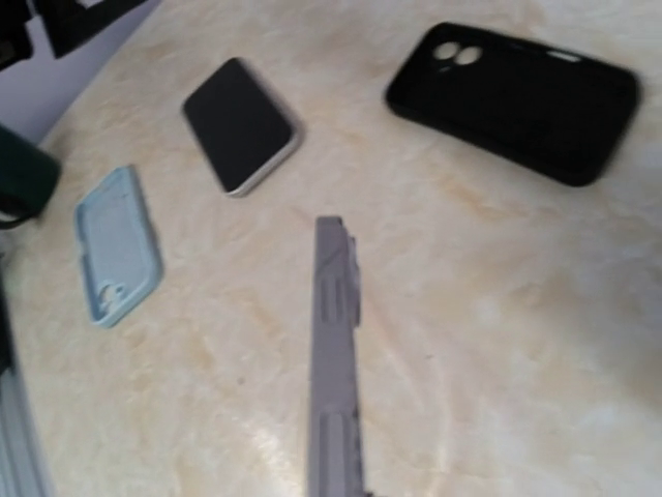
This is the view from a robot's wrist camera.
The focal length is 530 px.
(1) How much distance separates the camera from the surface at (201, 449)?
A. 0.08 m B. 0.32 m C. 0.16 m
Solution: B.
(2) depth check: the surface at (184, 366) vs the surface at (48, 242), which is farther
A. the surface at (48, 242) B. the surface at (184, 366)
Solution: A.
(3) Which is nearer in depth, the surface at (429, 137) or the surface at (117, 119)?
A. the surface at (117, 119) B. the surface at (429, 137)
Solution: B.
(4) The surface at (362, 138) nearer to the lens than the surface at (636, 183)?
A. Yes B. No
Solution: B.
(5) how far is the surface at (429, 137) from the surface at (636, 183) in real life
A. 0.13 m B. 0.24 m C. 0.04 m D. 0.07 m
Solution: A.
(6) What's the 3D distance the surface at (48, 242) to the surface at (184, 366)?
A. 0.13 m B. 0.19 m C. 0.27 m
Solution: C.
